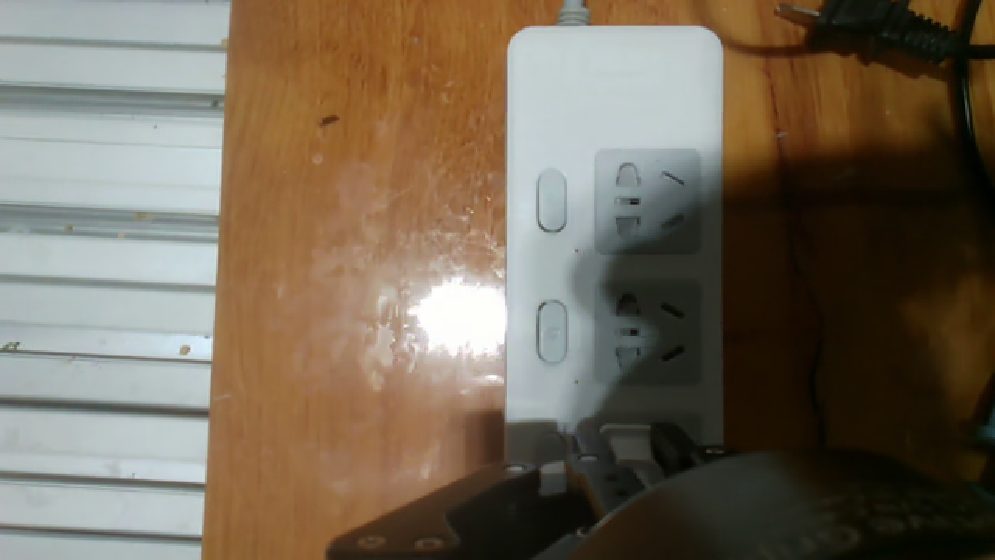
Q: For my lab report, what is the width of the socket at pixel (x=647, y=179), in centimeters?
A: roughly 3.4 centimeters
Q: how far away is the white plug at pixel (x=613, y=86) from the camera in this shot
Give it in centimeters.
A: roughly 22.6 centimeters
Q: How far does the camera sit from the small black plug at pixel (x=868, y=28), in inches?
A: roughly 9.4 inches
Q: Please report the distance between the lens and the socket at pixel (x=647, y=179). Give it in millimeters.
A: roughly 225 millimeters
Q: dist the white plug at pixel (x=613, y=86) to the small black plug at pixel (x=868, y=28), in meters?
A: roughly 0.092 meters
